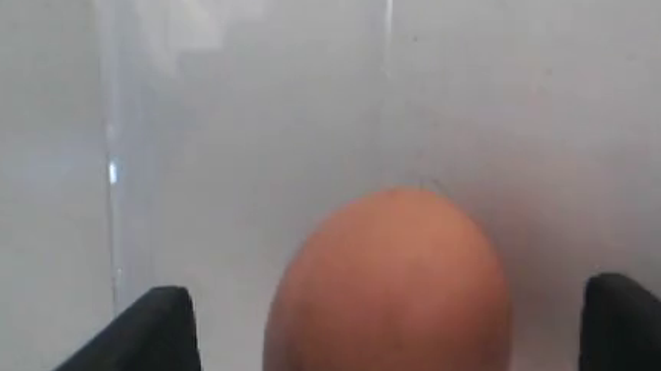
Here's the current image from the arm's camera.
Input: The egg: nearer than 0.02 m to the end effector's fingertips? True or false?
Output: true
